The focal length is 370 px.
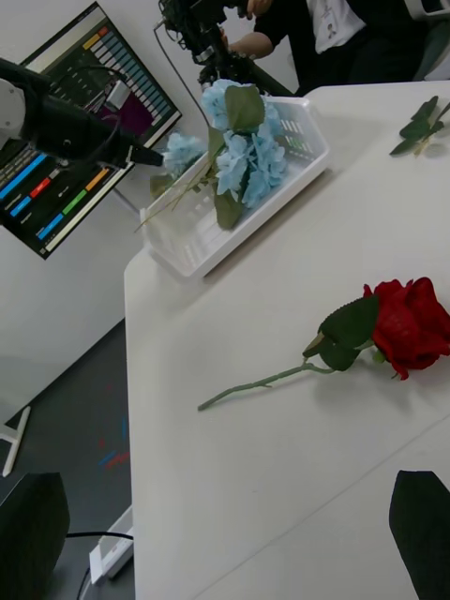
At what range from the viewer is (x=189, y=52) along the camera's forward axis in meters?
1.982

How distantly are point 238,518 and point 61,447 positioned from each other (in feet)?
7.358

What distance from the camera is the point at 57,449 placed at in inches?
88.46

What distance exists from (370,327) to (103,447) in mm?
1936

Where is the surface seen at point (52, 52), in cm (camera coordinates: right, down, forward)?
(-77.1, -114.0, 167.1)

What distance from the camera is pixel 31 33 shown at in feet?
5.870

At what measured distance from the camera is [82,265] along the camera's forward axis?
2.488 metres

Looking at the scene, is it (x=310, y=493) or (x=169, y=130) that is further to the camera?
(x=169, y=130)

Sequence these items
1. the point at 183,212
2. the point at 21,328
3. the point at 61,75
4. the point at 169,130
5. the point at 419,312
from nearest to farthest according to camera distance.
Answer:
the point at 419,312 → the point at 183,212 → the point at 61,75 → the point at 169,130 → the point at 21,328

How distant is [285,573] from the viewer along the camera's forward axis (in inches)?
11.41

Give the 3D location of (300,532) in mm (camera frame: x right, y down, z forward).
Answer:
(66, 191, 302)

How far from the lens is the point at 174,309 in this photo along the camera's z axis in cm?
70.0

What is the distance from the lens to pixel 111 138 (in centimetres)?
59.4

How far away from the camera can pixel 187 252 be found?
31.25 inches

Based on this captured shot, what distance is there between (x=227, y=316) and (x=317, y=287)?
0.505ft

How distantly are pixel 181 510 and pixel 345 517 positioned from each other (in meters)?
0.186

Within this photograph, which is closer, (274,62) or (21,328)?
(274,62)

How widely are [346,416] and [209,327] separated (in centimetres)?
28.4

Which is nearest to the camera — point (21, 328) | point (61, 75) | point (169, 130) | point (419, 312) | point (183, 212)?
point (419, 312)

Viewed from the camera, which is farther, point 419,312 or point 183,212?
point 183,212

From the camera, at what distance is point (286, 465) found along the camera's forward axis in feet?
1.141

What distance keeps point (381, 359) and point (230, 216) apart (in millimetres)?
485

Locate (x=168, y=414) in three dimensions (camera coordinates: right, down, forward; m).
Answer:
(-0.072, 0.159, 0.514)
